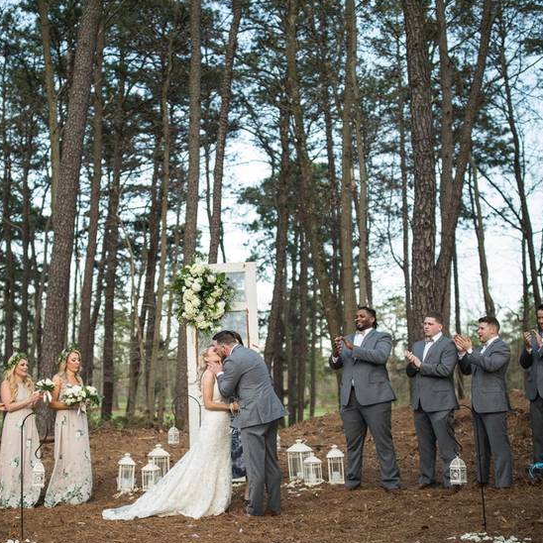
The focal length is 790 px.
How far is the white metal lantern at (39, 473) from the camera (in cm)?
913.3
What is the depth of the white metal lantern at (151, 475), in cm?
984.4
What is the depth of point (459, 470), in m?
8.73
